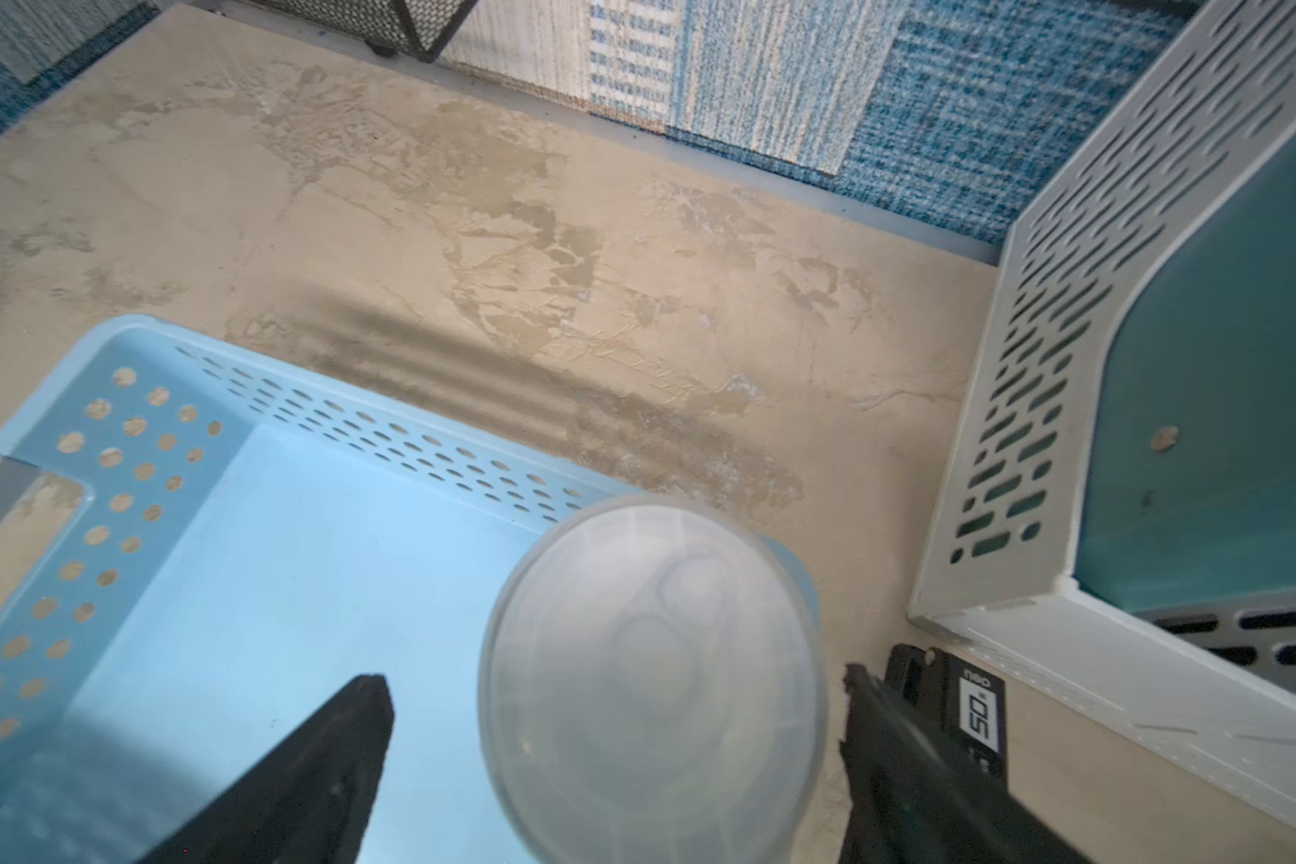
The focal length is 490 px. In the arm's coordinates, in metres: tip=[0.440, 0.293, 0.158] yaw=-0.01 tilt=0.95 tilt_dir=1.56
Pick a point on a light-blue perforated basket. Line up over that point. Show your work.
Light-blue perforated basket: pixel (311, 547)
Spot straight below the gripper: (618, 708)
Gap right in the image: about -0.156 m
Gap up in the image: about 0.065 m
Image right, in the arm's axes = (cos(yaw), sin(yaw)) = (cos(-0.01), sin(-0.01)) = (1.000, -0.010)
Image up, in the arm's axes = (-sin(yaw), cos(yaw)) = (0.010, 1.000)
Move = gap right * image right + gap up * image up = -0.156 * (1.000, -0.010) + 0.065 * (0.010, 1.000) = (-0.155, 0.067) m
Goal = tip + move = (0.440, 0.293) + (-0.155, 0.067) = (0.285, 0.360) m
Length of the move = sqrt((-0.155)^2 + 0.067^2) = 0.169 m
Lined up before moving (within 0.02 m)? 0.169 >= 0.02, so no
